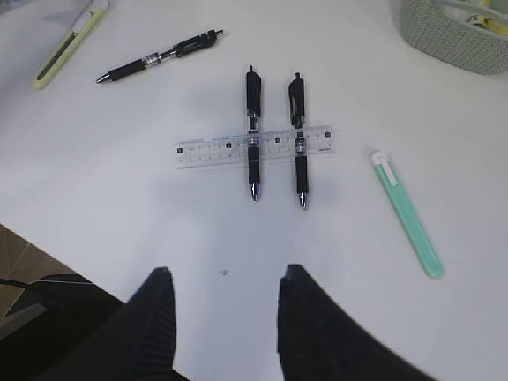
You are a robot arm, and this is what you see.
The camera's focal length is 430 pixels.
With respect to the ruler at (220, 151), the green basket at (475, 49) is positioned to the right in the frame.
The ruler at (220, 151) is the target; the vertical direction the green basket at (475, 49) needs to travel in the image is down.
